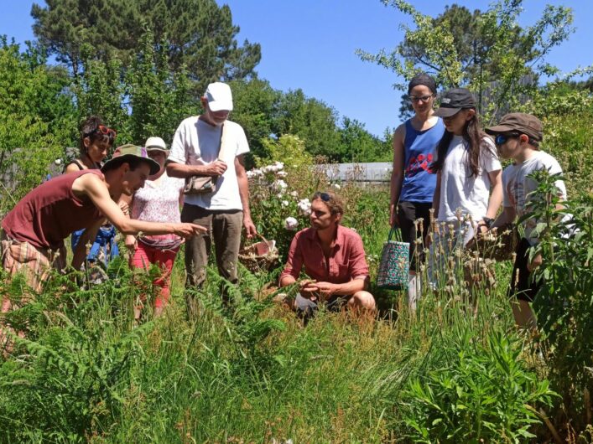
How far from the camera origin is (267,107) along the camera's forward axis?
36027 mm

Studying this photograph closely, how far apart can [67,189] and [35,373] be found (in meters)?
1.25

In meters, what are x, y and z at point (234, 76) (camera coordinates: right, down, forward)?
(-4.06, -9.53, 44.21)

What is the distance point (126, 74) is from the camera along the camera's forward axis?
518 inches

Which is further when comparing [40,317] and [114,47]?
[114,47]

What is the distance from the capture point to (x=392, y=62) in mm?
11575

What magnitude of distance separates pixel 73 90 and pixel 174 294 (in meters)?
9.68

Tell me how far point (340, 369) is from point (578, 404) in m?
1.06

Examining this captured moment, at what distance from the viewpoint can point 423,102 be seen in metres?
4.64

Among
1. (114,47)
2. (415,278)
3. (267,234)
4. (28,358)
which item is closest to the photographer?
(28,358)

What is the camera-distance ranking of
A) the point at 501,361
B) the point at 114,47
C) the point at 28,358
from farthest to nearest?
1. the point at 114,47
2. the point at 28,358
3. the point at 501,361

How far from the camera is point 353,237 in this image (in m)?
4.81

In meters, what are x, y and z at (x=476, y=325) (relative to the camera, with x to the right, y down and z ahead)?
(0.90, 0.52, 3.37)

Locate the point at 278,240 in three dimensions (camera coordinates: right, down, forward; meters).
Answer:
(-0.18, 0.19, 6.87)

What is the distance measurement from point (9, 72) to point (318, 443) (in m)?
10.2

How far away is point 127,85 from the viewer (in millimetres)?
12881

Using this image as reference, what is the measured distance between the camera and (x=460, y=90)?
4324 millimetres

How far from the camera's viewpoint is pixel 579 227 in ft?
8.86

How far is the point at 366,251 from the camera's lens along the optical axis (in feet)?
22.7

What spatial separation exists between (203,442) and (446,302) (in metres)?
1.63

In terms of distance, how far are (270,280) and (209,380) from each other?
704mm

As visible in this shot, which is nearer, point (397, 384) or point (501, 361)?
point (501, 361)
